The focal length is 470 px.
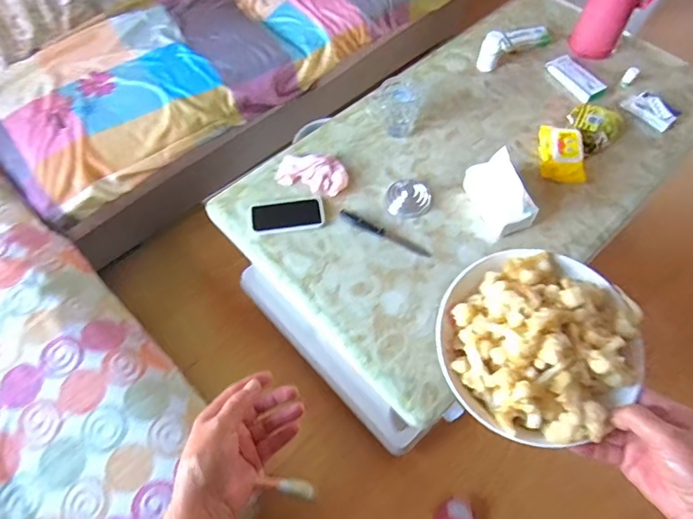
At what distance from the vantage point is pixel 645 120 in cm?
116.9

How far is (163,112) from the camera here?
129.1cm

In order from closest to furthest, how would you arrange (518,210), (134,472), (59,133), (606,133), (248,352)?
(134,472) < (518,210) < (606,133) < (59,133) < (248,352)

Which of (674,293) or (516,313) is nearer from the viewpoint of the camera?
(516,313)

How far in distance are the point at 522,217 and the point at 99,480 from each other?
0.946m

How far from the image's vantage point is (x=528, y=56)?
4.243ft

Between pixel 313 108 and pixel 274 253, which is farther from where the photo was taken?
pixel 313 108

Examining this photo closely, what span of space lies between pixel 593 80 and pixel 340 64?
748 millimetres

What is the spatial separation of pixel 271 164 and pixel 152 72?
21.24 inches

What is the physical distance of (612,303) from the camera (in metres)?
0.463

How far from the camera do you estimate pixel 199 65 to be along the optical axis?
1384 mm

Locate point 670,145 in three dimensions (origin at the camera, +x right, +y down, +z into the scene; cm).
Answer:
(79.1, -28.0, 115.1)

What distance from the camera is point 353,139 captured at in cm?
115.6

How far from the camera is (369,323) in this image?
3.033ft

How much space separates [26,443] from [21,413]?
0.058 m

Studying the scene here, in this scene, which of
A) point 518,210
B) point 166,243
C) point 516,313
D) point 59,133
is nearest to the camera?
point 516,313

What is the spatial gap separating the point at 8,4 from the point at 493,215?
1428mm

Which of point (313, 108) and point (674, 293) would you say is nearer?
point (313, 108)

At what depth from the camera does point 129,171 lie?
1281 mm

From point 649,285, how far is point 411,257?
4.756 ft

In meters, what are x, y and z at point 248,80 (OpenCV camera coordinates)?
(-0.286, -0.520, 1.370)

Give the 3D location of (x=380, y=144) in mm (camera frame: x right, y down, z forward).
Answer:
(82, -279, 1143)

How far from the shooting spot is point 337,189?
3.499ft
